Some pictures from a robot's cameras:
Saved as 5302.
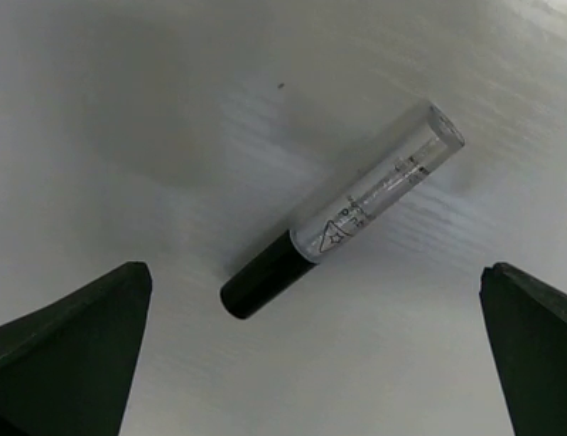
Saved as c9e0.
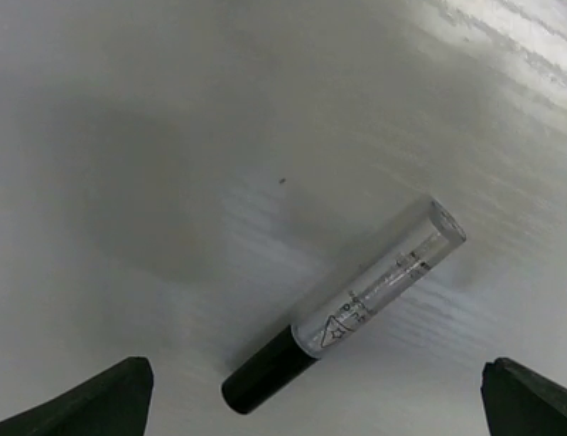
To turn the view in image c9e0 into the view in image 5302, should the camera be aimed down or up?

down

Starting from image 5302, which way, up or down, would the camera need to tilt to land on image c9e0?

up

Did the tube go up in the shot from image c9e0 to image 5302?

yes

